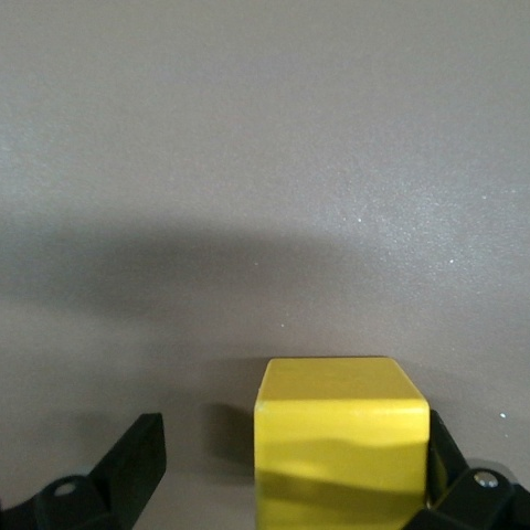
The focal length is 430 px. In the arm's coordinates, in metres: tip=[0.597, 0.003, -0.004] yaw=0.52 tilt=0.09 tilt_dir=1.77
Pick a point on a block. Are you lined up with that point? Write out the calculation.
Block: pixel (340, 443)
Spot straight below the gripper: (290, 422)
Offset right in the image ≈ 0.015 m
Offset up in the image ≈ 0.011 m (measured parallel to the ground, though from here the point appears below the landing spot)
Image right, in the arm's axes = (cos(yaw), sin(yaw)) = (cos(0.52), sin(0.52)) = (0.868, 0.497)
Image up, in the arm's axes = (-sin(yaw), cos(yaw)) = (-0.497, 0.868)
Move = offset right × image right + offset up × image up = 0.015 × (0.868, 0.497) + 0.011 × (-0.497, 0.868) = (0.008, 0.017) m
New position = tip + move = (0.597, 0.003) + (0.008, 0.017) = (0.605, 0.020) m
Length of the move = √(0.008² + 0.017²) = 0.019 m
Lined up (within 0.02 m)? 0.019 < 0.02, so yes
